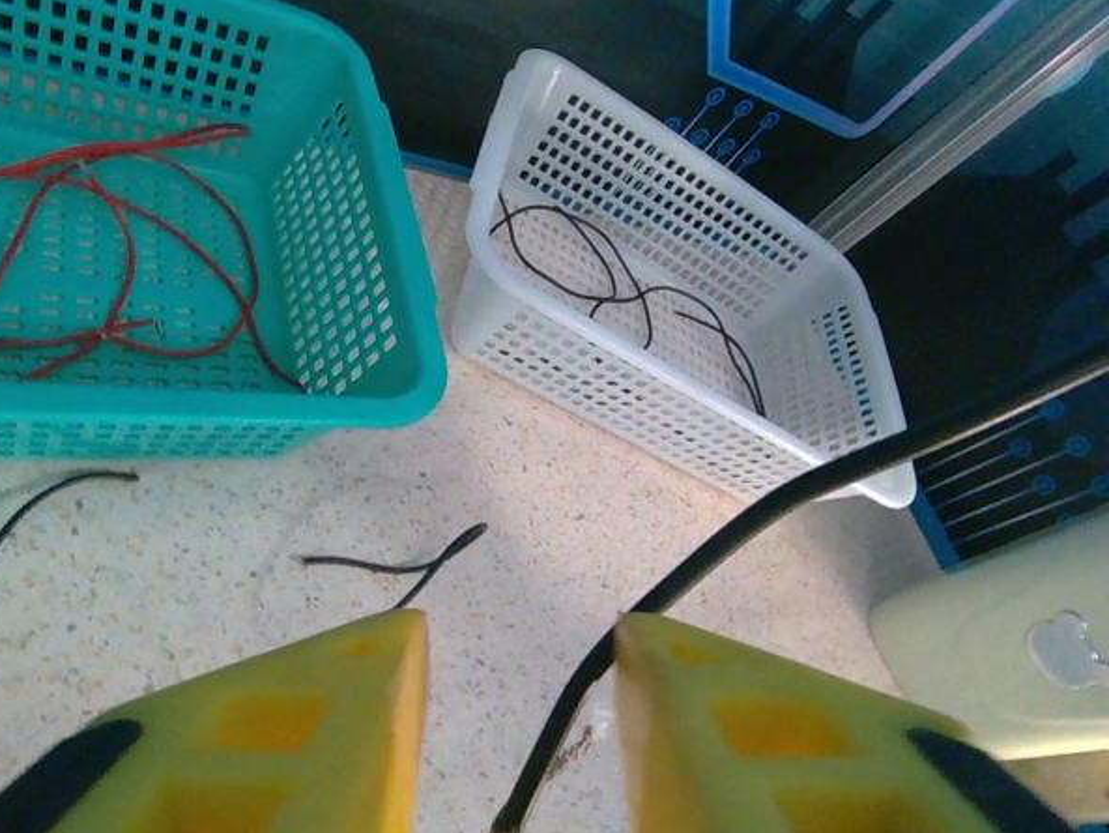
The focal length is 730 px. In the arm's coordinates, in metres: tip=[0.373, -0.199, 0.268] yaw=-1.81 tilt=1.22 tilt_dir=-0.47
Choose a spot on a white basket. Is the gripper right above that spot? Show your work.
White basket: pixel (621, 395)
Spot straight below the gripper: below the picture
Offset right in the picture ≈ 0.191 m
Offset up in the picture ≈ 0.248 m
Picture right, in the arm's axes = (cos(yaw), sin(yaw)) = (cos(-1.81), sin(-1.81)) = (-0.237, -0.972)
Picture up, in the arm's axes = (-sin(yaw), cos(yaw)) = (0.972, -0.237)
Move = offset right × picture right + offset up × picture up = 0.191 × (-0.237, -0.972) + 0.248 × (0.972, -0.237) = (0.196, -0.244) m
Target = tip + move = (0.373, -0.199) + (0.196, -0.244) = (0.569, -0.443) m
Distance to move = √(0.196² + (-0.244)²) = 0.313 m
Lined up (within 0.02 m)? 0.313 ≥ 0.02, so no
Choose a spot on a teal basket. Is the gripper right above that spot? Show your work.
Teal basket: pixel (333, 238)
Spot straight below the gripper: below the picture
Offset right in the picture ≈ -0.001 m
Offset up in the picture ≈ 0.271 m
Picture right, in the arm's axes = (cos(yaw), sin(yaw)) = (cos(-1.81), sin(-1.81)) = (-0.237, -0.972)
Picture up, in the arm's axes = (-sin(yaw), cos(yaw)) = (0.972, -0.237)
Move = offset right × picture right + offset up × picture up = -0.001 × (-0.237, -0.972) + 0.271 × (0.972, -0.237) = (0.264, -0.063) m
Target = tip + move = (0.373, -0.199) + (0.264, -0.063) = (0.637, -0.262) m
Distance to move = √(0.264² + (-0.063)²) = 0.271 m
Lined up (within 0.02 m)? 0.271 ≥ 0.02, so no
